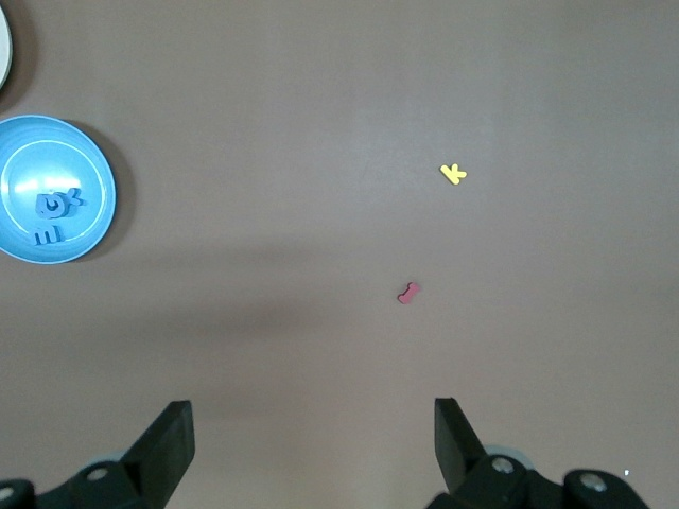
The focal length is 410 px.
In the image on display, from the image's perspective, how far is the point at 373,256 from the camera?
594 mm

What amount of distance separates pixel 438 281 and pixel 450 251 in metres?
0.047

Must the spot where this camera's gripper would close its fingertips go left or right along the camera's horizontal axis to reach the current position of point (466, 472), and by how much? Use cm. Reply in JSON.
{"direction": "right", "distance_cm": 4.5}

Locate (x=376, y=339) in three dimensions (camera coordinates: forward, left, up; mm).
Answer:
(612, -51, -125)

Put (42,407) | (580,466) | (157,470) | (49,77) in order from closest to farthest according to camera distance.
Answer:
1. (157,470)
2. (49,77)
3. (42,407)
4. (580,466)

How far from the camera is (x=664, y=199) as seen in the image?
59.4 centimetres

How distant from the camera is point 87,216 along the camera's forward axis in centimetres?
56.7

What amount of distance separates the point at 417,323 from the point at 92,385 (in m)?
0.494

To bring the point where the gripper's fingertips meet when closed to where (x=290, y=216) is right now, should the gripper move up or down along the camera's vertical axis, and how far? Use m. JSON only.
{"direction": "up", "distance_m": 0.115}

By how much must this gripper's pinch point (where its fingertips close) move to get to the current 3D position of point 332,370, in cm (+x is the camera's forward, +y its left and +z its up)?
(45.3, 0.3, -11.2)

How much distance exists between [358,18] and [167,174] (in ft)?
1.102

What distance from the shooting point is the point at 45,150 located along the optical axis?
554 millimetres

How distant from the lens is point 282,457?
635mm

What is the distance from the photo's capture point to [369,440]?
25.00 inches

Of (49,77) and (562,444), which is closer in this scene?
(49,77)

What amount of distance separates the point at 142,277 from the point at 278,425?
30.0 cm

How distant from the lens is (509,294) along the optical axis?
1.994 feet

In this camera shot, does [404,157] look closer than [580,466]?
Yes

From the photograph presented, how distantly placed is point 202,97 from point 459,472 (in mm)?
566

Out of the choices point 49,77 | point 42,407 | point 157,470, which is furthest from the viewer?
point 42,407

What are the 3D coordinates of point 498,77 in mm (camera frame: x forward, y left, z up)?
(564, -216, 247)

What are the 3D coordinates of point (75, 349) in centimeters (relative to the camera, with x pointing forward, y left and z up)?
(60.1, 39.3, -13.8)

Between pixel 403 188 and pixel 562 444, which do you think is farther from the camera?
pixel 562 444

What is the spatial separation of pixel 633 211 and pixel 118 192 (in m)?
0.741

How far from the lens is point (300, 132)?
1.858 ft

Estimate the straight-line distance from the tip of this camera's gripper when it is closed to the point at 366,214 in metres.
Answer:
0.440

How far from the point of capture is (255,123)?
0.563 m
